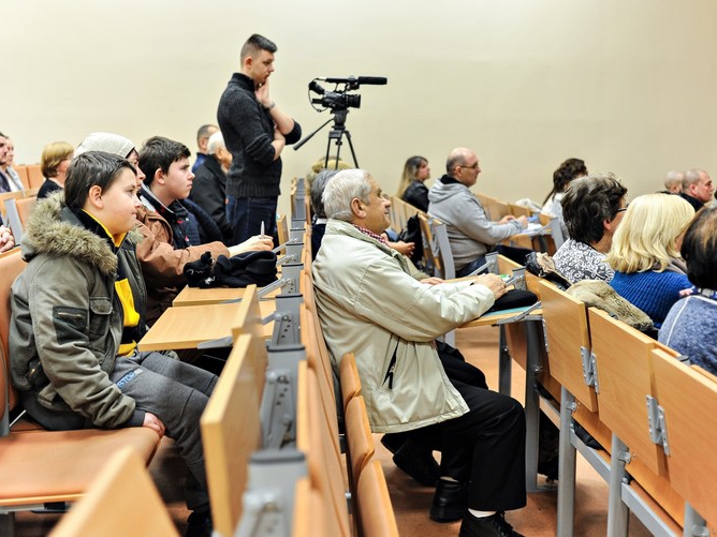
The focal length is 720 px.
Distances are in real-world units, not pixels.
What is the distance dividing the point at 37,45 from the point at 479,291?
588 cm

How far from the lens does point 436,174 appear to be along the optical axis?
7168 mm

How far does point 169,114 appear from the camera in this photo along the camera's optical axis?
680 centimetres

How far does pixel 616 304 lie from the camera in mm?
1891

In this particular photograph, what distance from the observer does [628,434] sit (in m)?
1.64

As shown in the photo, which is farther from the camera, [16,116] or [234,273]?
[16,116]

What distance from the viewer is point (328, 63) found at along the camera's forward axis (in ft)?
22.6

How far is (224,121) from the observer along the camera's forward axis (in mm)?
3491

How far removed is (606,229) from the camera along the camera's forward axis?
98.7 inches

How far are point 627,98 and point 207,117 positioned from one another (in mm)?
4222

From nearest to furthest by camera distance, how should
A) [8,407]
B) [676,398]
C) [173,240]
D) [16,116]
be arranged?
[676,398] < [8,407] < [173,240] < [16,116]

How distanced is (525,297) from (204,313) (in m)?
1.01

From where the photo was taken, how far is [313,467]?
30.5 inches

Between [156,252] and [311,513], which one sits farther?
[156,252]

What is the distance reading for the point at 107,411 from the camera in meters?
1.82

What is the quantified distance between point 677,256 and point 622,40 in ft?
18.6

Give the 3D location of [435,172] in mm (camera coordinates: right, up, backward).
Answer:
(766, 965, -7156)

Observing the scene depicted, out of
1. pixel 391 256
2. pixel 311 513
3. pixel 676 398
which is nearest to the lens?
pixel 311 513

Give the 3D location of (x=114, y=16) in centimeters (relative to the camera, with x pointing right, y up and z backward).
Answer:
(-225, 232, -658)

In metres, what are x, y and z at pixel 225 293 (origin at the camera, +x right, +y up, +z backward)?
(-0.44, -0.08, -2.38)

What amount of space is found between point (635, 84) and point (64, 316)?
22.6ft

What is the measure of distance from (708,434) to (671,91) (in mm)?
6949

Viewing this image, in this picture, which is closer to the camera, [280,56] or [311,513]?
[311,513]
